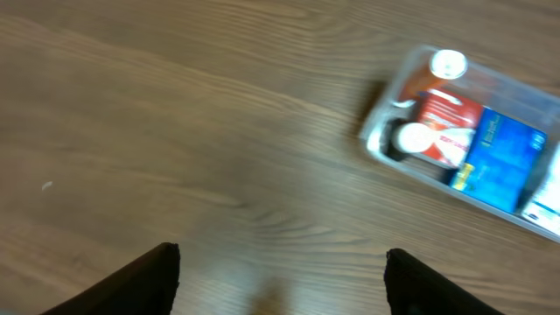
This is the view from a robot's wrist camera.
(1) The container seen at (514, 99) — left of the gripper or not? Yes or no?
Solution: No
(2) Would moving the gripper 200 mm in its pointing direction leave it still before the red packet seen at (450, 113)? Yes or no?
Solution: Yes
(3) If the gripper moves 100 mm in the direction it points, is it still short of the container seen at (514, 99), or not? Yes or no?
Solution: Yes
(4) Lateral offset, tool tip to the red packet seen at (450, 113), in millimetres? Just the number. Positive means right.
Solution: 213
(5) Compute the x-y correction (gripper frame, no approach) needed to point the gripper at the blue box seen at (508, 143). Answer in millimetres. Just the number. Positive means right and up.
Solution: (284, -65)
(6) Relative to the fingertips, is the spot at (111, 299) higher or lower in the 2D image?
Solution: Lower
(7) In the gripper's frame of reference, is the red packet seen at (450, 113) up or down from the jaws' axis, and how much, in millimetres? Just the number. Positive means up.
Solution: -33
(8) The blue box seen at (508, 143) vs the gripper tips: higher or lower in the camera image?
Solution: Higher
